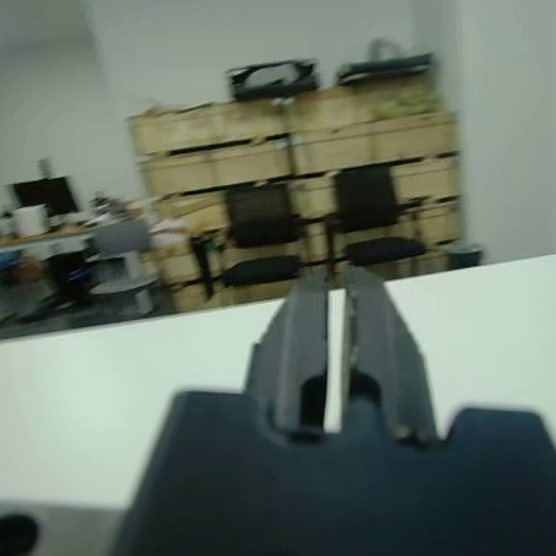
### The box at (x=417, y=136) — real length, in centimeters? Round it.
51

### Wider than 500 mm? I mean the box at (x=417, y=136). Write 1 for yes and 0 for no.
0

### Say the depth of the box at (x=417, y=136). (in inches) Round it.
106

